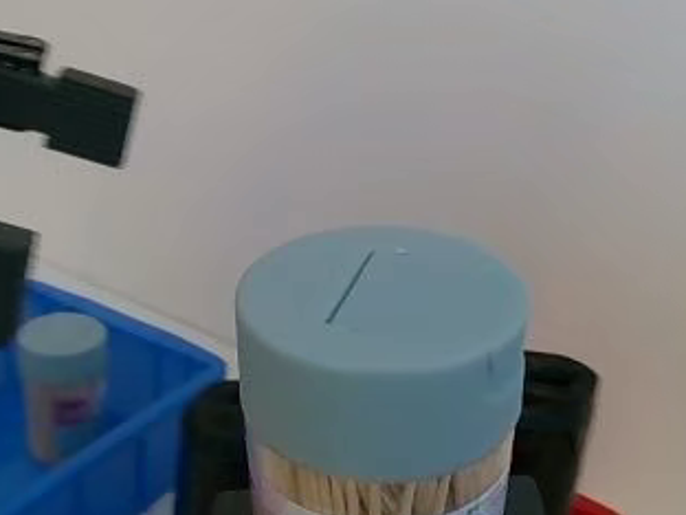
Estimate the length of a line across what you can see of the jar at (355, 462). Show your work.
Real span ≈ 3.9 cm
Edge pixels: (252, 467), (509, 455)
Span in the image = √((509 - 252)² + (467 - 455)²) = 257 px
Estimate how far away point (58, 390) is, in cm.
49.5
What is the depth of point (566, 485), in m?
0.369
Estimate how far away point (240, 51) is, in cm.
58.3
